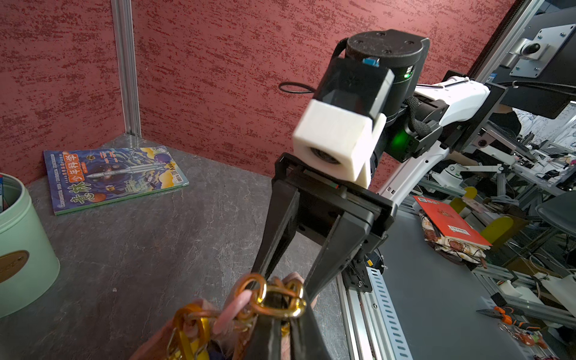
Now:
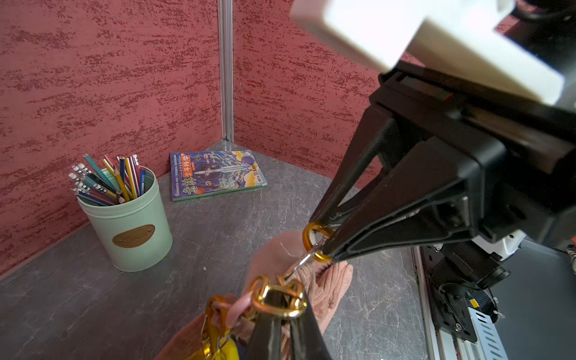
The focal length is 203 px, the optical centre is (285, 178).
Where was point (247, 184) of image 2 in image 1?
[163, 186]
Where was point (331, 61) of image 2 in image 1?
[251, 57]
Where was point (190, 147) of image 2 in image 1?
[77, 143]
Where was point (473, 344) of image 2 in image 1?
[370, 293]
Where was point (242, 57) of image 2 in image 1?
[147, 37]
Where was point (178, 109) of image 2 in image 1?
[53, 94]
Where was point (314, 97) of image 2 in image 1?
[236, 92]
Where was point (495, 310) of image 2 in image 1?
[382, 264]
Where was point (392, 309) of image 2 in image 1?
hidden
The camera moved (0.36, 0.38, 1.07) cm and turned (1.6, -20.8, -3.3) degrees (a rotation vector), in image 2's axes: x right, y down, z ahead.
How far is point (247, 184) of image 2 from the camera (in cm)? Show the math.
In image 1: (163, 186)
Lens distortion: small
Corrected for the turn = (163, 186) rotated by (-1.6, 20.8, 3.3) degrees = (248, 186)
Disparity in y = 186 - 184 = 2 px, too small to triangulate
Depth ≈ 61.1 cm
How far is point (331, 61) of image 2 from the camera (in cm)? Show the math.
In image 1: (251, 57)
Lens distortion: small, but non-square pixels can throw off triangulation
Depth ≈ 60.7 cm
